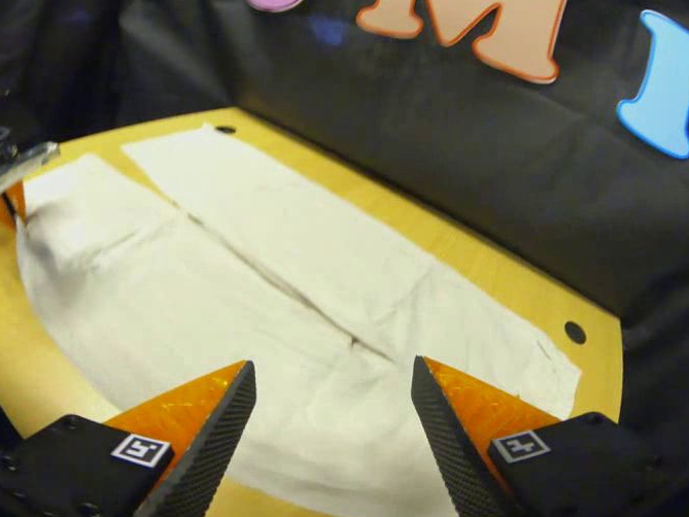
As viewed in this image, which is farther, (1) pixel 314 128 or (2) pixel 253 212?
(1) pixel 314 128

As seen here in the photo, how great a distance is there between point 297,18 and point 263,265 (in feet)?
1.754

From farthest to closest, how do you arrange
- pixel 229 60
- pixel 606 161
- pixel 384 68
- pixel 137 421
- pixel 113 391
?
pixel 229 60, pixel 384 68, pixel 606 161, pixel 113 391, pixel 137 421

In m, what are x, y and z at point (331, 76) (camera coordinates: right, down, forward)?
(-0.023, -0.386, 0.533)

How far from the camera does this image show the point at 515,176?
48.0cm

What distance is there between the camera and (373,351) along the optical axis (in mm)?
345

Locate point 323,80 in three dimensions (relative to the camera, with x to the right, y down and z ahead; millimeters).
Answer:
(-38, -385, 546)

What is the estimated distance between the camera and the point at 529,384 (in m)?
0.339

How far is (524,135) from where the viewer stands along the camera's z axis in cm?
43.4

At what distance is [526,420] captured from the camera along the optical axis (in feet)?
0.291

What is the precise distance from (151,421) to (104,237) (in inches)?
14.98

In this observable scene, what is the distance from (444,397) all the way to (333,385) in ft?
0.686

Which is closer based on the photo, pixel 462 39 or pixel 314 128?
pixel 462 39

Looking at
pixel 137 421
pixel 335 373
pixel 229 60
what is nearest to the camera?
pixel 137 421

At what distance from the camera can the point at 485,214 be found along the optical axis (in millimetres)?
553

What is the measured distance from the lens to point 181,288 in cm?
34.1

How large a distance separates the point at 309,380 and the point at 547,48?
0.599m

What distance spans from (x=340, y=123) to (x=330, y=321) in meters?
0.445

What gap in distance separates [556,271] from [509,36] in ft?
1.555

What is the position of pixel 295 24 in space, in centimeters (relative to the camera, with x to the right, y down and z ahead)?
(-9.3, -50.9, 47.8)

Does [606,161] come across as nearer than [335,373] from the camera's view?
No

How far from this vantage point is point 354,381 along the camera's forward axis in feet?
1.023

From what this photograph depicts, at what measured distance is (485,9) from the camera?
1.072 ft
